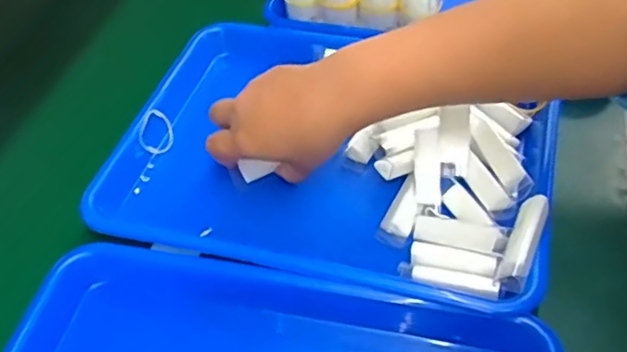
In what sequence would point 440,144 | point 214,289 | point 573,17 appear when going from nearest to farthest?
point 573,17, point 214,289, point 440,144

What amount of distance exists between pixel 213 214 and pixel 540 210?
0.232 m

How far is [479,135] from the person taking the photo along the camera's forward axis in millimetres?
447

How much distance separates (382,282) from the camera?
0.378 m

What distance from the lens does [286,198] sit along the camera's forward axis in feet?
1.522

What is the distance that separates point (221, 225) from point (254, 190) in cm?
4.0

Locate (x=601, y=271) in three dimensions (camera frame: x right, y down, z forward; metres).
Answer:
(0.200, 0.067, 0.415)

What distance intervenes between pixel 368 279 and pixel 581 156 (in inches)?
8.72

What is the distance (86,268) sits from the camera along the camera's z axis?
406 millimetres

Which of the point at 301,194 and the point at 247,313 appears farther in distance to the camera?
the point at 301,194

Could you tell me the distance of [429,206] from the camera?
16.87 inches

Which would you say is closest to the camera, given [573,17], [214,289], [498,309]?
[573,17]

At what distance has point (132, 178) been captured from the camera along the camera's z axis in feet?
1.576

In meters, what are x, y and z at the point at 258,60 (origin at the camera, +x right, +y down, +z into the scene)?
(-0.053, -0.110, 0.572)

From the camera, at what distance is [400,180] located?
0.449m

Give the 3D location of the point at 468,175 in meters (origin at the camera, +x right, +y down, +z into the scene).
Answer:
(0.114, 0.000, 0.441)

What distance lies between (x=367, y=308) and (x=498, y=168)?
0.473 feet

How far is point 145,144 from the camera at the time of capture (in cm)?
49.7

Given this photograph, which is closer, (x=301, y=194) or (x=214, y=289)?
(x=214, y=289)

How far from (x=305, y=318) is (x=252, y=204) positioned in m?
0.109

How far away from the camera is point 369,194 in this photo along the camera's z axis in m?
0.453

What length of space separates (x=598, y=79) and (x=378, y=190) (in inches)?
6.69

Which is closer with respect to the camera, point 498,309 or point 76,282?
point 498,309
